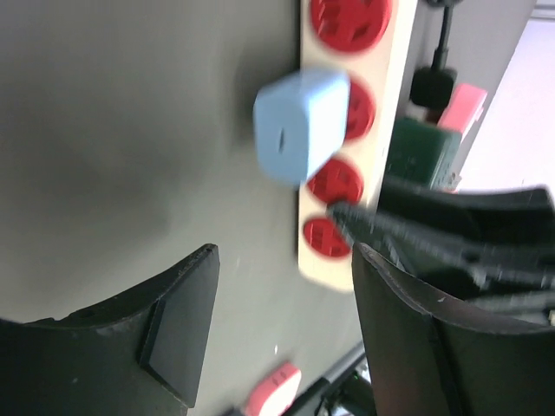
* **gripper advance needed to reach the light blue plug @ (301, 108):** 3.4 centimetres
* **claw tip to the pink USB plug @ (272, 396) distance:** 22.3 centimetres
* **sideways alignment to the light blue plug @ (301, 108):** Right by 0.6 centimetres
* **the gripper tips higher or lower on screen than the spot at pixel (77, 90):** Lower
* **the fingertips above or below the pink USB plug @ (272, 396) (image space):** Above
